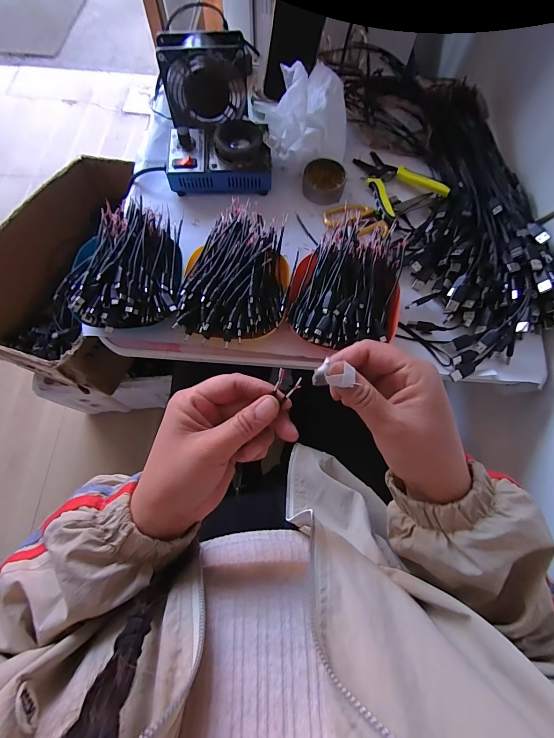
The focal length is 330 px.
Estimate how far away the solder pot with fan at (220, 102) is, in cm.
48.4
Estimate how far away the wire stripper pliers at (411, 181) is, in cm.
50.8
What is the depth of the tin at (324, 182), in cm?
51.0
